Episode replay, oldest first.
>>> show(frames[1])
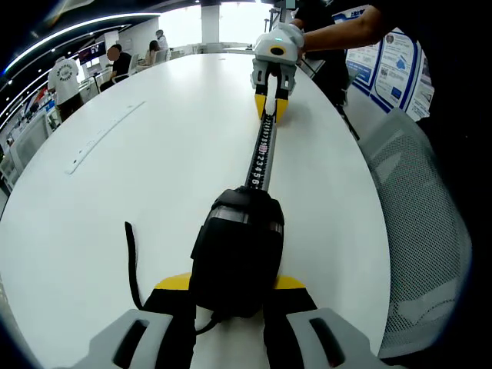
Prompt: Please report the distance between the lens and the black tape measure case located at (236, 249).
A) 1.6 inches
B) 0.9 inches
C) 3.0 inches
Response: C)

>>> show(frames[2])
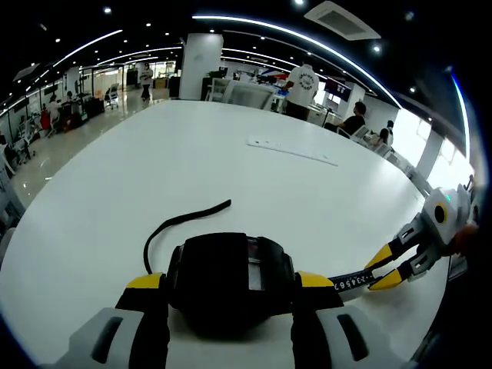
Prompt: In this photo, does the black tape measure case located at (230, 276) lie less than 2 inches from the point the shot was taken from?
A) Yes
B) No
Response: B)

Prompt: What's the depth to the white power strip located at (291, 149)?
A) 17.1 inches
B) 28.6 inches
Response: A)

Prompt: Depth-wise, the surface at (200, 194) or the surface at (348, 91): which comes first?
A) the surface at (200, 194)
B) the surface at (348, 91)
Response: A)

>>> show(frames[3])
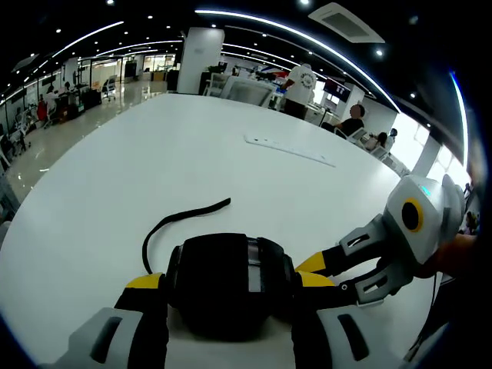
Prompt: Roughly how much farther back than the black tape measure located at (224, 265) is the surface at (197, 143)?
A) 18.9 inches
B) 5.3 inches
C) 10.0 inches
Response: C)

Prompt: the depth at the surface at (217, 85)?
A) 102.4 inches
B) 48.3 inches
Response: A)

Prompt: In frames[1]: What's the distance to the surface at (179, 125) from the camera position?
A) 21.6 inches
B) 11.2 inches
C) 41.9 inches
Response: B)

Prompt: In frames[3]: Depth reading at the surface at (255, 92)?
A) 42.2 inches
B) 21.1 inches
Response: A)

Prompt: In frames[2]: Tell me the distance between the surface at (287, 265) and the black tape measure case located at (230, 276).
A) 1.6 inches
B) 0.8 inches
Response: A)

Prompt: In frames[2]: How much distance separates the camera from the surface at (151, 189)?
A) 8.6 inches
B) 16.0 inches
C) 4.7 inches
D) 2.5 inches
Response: A)

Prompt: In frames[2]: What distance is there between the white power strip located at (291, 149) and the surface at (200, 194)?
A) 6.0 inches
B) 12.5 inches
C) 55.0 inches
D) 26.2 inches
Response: B)

